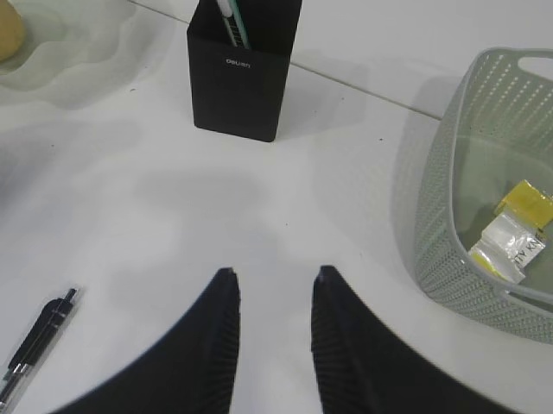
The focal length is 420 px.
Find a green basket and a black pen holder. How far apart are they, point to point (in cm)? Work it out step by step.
Green basket: at (448, 224), depth ≈ 25.0 cm
Black pen holder: at (244, 73), depth ≈ 31.5 cm
Offset across the image ≈ 16.5 cm
Depth offset = 31.5 - 25.0 = 6.5 cm
Straight-line distance = sqrt(offset across the image^2 + depth offset^2) = sqrt(16.5^2 + 6.5^2) = 17.7 cm
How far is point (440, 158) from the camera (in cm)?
30.3
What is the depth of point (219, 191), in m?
0.35
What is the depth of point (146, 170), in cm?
35.4
